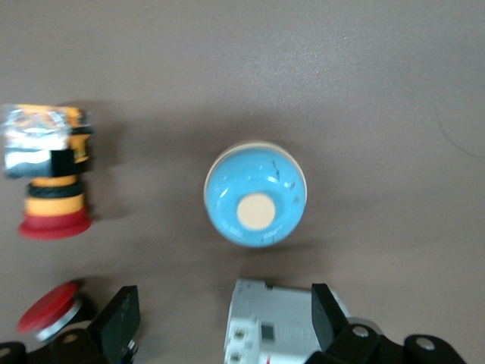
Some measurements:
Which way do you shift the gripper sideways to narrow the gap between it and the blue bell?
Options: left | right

right

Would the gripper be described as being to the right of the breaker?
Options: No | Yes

No

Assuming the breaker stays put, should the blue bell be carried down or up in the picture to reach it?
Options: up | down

down

